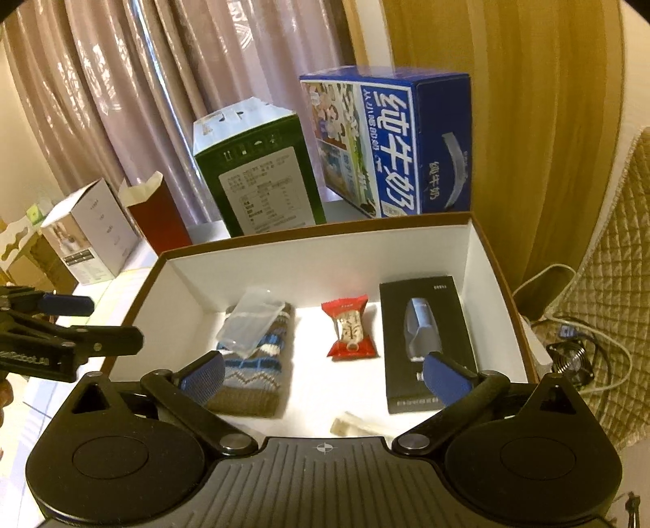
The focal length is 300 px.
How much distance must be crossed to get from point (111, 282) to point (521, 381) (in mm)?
692

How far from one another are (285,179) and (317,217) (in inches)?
2.92

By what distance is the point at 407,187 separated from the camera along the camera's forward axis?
33.2 centimetres

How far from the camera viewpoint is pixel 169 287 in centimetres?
33.0

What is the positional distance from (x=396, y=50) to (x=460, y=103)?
165mm

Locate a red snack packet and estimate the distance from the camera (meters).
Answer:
[349, 332], 0.306 meters

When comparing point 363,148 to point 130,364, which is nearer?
point 130,364

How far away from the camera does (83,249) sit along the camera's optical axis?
47.2 cm

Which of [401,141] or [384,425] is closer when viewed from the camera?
[384,425]

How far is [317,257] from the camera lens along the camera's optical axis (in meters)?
0.308

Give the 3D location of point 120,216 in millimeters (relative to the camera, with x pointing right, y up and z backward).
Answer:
(-453, 145, -557)

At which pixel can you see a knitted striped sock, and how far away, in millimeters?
(252,373), 291 millimeters

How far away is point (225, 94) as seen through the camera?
1.069 meters

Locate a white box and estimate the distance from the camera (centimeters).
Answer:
(89, 235), 46.4 centimeters

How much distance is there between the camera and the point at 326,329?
0.345 m

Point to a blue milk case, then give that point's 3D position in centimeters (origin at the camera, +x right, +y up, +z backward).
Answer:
(389, 142), at (7.5, 15.9, -31.6)

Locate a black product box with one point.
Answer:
(427, 345)

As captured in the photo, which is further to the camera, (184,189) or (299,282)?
(184,189)

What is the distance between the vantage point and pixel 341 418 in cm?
25.5

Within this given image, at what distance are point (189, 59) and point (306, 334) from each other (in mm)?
1288

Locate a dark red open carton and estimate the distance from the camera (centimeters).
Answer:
(156, 215), 44.3 centimeters

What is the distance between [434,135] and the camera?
27.4cm

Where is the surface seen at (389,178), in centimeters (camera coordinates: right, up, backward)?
(8.1, 12.8, -35.7)
